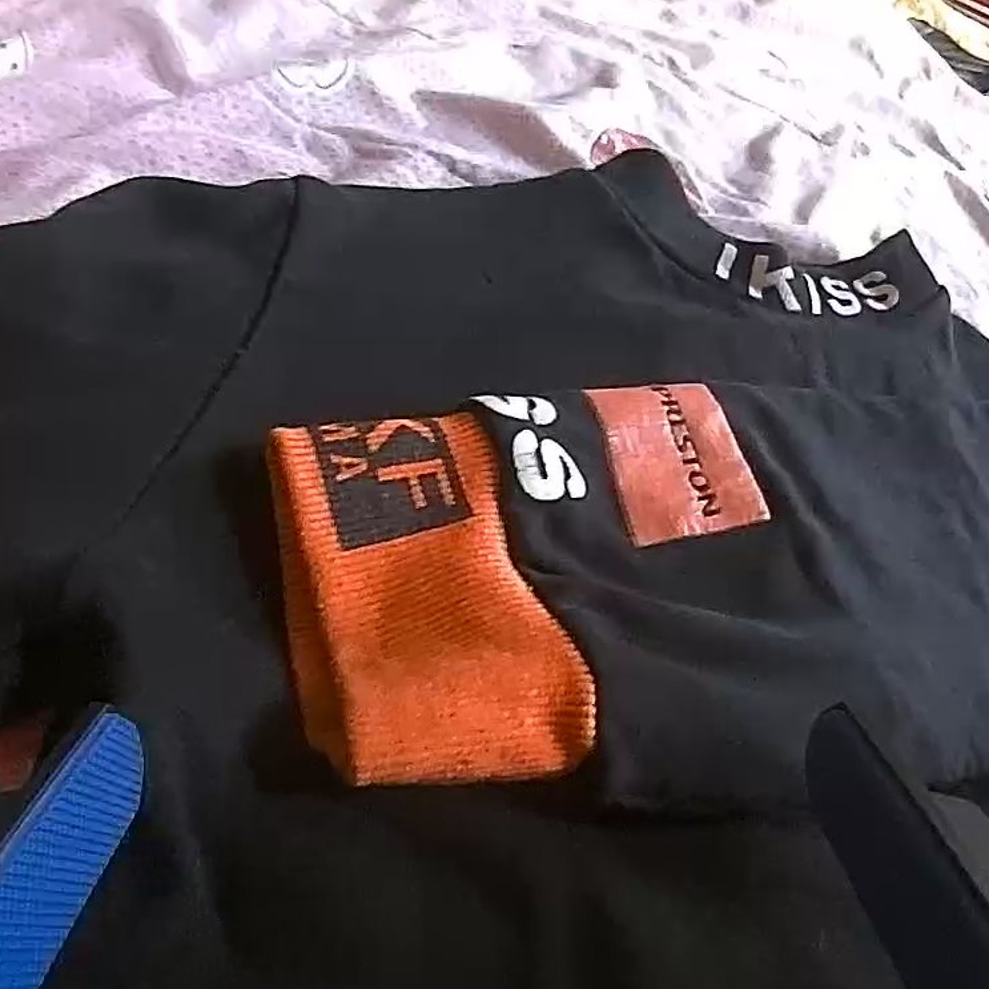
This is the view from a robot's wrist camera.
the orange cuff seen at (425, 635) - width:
5.2 cm
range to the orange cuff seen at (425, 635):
16.2 cm
